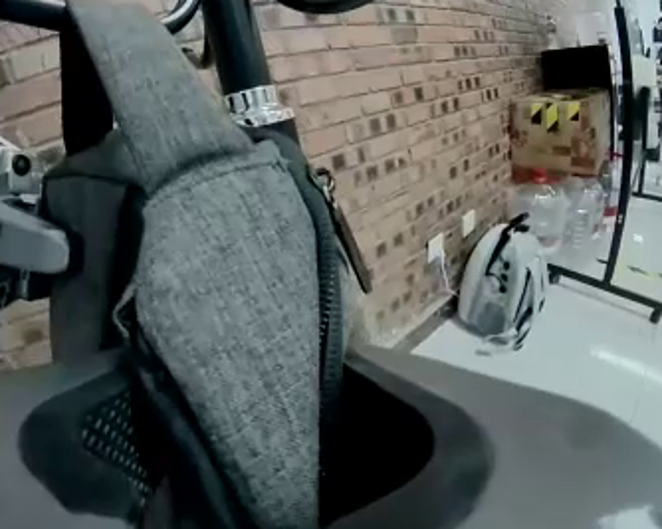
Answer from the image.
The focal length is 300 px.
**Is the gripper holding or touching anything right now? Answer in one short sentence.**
I can't see any gripper fingers clearly enough to tell whether they are holding or touching anything.

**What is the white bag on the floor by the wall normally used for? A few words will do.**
Carrying belongings on your back

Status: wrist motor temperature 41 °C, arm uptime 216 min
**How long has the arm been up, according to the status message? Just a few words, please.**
216 min

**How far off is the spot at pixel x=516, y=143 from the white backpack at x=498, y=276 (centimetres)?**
68.9

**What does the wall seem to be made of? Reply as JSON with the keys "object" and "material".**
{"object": "wall", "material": "brick"}

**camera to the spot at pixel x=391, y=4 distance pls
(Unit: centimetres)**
65.9

